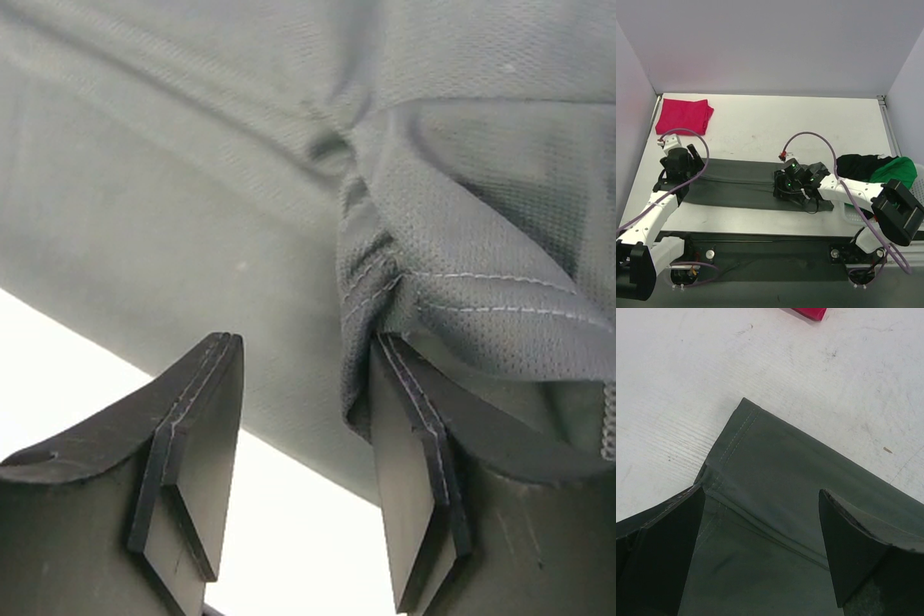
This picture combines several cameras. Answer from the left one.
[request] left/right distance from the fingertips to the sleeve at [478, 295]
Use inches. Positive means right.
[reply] 1.6
